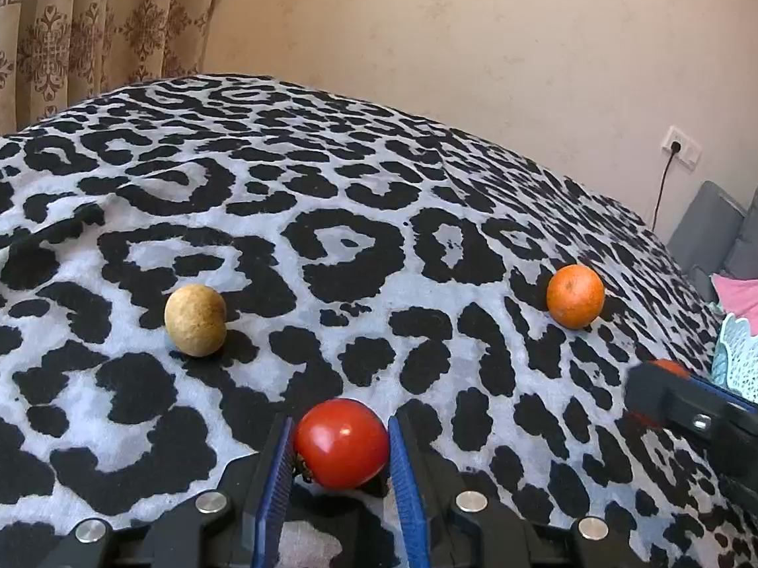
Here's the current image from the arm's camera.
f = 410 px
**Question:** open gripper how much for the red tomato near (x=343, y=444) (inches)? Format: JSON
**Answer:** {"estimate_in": 1}

